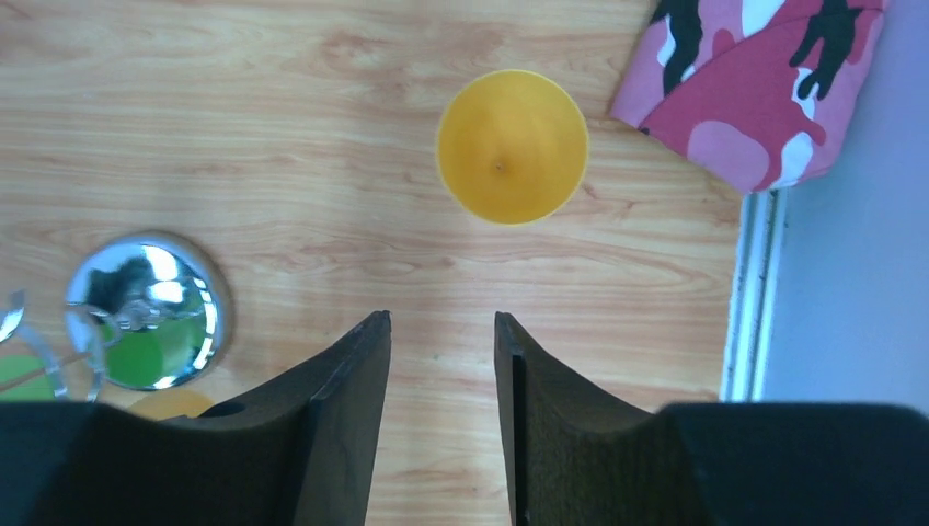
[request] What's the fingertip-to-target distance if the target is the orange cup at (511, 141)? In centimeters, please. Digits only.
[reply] 14.4
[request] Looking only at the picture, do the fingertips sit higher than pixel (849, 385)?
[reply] yes
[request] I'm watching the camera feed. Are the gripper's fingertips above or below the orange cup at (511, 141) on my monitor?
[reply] below
